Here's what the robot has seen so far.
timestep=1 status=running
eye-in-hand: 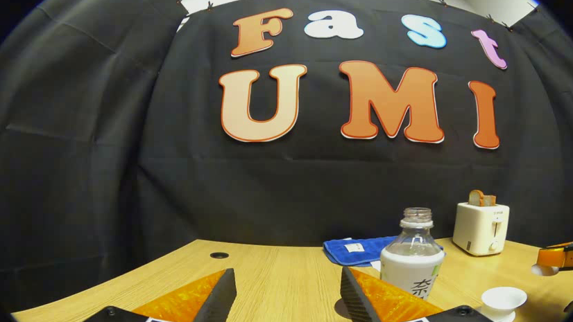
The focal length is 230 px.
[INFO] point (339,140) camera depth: 690 millimeters
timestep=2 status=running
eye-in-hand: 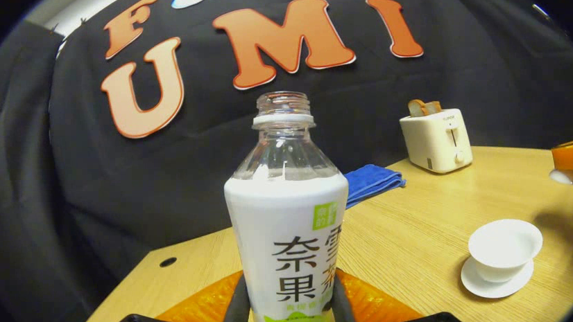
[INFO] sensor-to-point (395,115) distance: 702 millimeters
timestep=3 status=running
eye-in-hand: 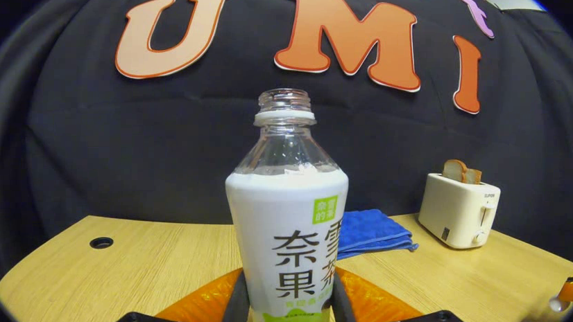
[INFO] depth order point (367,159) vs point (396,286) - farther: point (367,159)
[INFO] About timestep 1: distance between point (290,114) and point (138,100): 678 millimeters
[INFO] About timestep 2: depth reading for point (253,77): 571 millimeters
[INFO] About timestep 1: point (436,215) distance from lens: 625 millimeters
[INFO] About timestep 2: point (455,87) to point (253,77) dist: 793 millimeters
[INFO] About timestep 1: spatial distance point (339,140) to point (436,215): 463 millimeters
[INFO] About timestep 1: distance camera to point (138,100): 786 millimeters
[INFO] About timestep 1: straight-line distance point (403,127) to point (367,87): 195 millimeters
